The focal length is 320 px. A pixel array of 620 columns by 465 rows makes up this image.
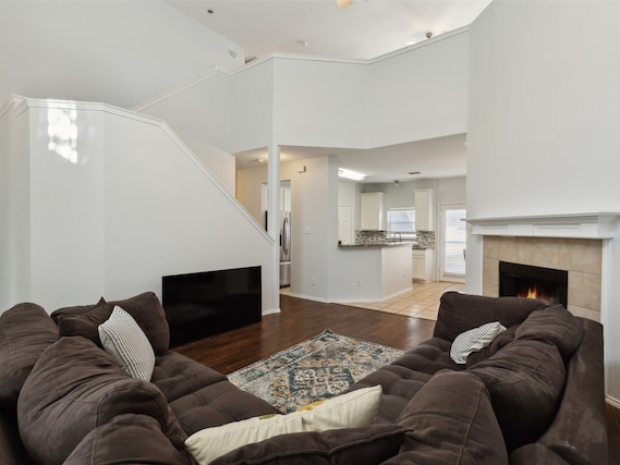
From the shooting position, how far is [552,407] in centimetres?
98

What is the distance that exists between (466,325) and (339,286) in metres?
3.45

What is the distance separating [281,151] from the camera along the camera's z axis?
5.54 m

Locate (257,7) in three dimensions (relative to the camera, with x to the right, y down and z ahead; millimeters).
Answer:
(-927, -4055, 5809)

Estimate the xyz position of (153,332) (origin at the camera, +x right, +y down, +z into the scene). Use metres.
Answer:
(-1.08, 0.69, 2.27)

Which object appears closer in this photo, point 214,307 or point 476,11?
point 214,307

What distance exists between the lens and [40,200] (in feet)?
9.75

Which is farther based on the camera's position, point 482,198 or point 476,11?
point 476,11

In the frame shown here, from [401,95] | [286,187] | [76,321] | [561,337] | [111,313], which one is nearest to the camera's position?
[561,337]

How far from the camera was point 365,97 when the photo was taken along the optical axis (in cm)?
505

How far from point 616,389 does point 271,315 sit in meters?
3.81

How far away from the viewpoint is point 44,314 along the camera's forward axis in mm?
1808

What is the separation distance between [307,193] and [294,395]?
13.4 feet

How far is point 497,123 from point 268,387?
3.47 metres

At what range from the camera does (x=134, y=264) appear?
11.2ft

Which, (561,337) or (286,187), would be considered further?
(286,187)

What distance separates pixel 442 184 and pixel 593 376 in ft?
25.2

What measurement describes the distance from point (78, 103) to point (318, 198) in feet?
11.9

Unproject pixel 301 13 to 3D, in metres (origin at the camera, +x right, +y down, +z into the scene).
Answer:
(-0.15, -4.04, 5.92)

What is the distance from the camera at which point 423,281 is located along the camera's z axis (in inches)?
314

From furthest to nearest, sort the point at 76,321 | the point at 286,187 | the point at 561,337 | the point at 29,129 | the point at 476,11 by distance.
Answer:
the point at 286,187 → the point at 476,11 → the point at 29,129 → the point at 76,321 → the point at 561,337

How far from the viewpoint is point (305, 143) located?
5.10 m

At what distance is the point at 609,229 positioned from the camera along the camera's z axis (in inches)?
88.9
